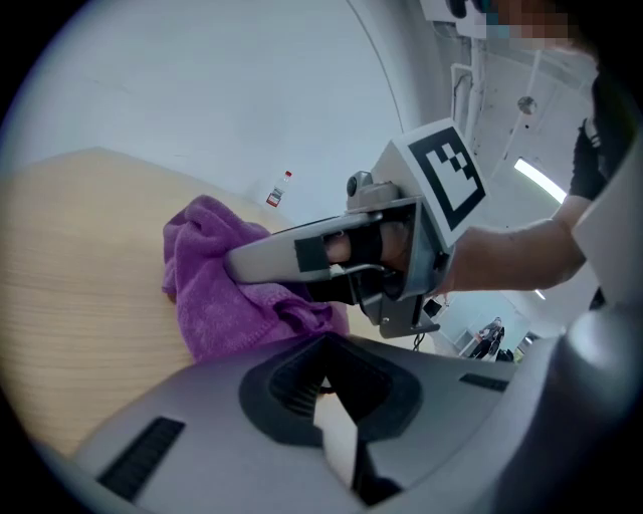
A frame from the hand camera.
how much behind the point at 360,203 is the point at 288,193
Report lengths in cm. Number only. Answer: 80.4
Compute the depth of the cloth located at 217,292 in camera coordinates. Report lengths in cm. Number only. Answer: 10.2
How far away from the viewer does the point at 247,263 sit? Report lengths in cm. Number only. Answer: 10.6
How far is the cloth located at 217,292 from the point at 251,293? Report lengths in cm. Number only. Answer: 2.7
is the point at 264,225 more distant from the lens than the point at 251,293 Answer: Yes
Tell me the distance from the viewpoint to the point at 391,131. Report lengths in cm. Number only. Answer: 113.3
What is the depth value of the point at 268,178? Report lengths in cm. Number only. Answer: 77.7
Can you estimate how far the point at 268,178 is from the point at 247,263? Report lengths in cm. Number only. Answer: 84.4
